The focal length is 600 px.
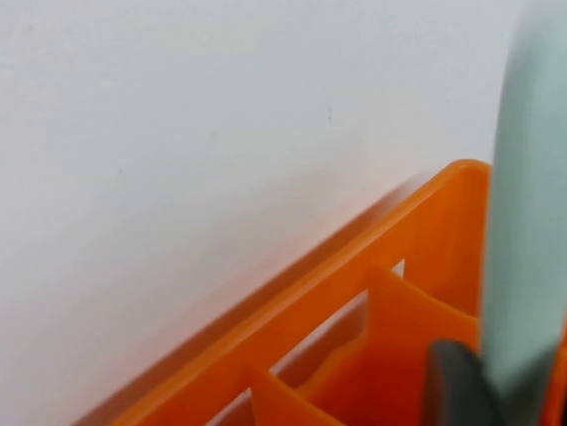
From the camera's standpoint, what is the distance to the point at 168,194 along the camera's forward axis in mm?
186

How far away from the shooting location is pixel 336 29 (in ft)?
0.694

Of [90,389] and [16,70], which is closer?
[16,70]

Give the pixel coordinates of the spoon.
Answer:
(541,233)

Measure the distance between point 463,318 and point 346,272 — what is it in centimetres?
4.4

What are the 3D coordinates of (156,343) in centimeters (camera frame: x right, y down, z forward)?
(-4.4, 4.5, 20.8)

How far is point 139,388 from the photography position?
0.691 ft

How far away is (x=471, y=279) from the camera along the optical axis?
294mm

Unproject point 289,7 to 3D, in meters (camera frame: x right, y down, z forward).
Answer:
(0.002, -0.064, 0.192)

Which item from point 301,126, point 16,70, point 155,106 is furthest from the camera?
point 301,126

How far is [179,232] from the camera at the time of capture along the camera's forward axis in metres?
0.196

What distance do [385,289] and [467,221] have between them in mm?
62

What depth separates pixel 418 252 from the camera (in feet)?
0.871

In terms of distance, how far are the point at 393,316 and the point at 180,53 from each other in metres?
0.135

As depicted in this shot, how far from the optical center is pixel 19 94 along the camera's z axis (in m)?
0.142

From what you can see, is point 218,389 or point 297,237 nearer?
point 218,389

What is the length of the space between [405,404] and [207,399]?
0.341 feet

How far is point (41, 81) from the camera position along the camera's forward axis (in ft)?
0.473
